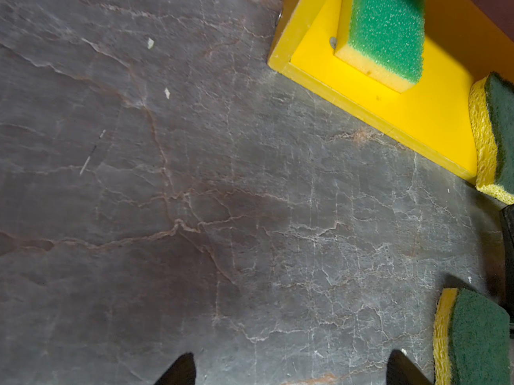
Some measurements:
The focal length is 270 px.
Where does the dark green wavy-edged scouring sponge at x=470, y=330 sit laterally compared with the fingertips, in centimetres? Right 13.9 cm.
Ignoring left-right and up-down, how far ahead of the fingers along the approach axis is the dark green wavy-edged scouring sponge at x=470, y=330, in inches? 3.3 in.
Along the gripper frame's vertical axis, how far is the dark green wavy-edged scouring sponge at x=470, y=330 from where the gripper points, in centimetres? Down 7.9 cm.
